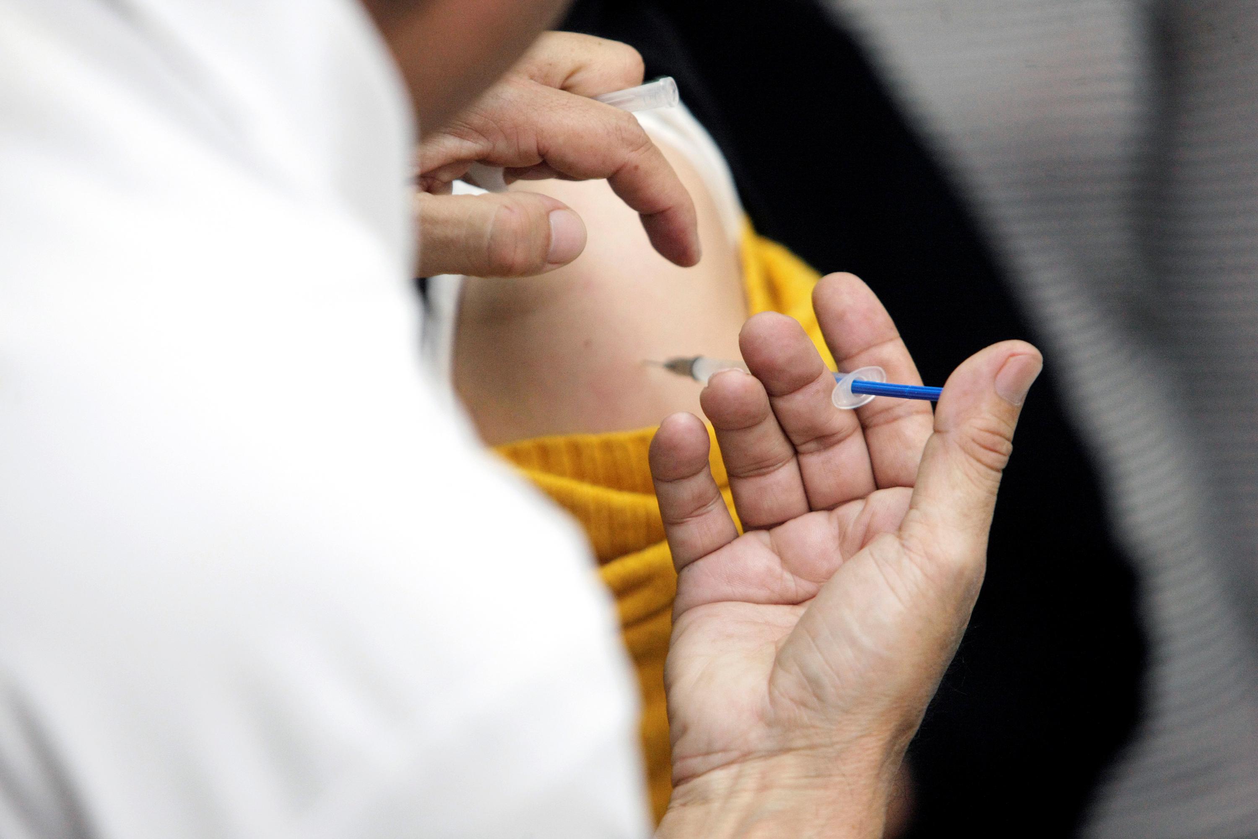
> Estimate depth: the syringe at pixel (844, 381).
47.7 centimetres
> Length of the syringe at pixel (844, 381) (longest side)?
10.3 centimetres
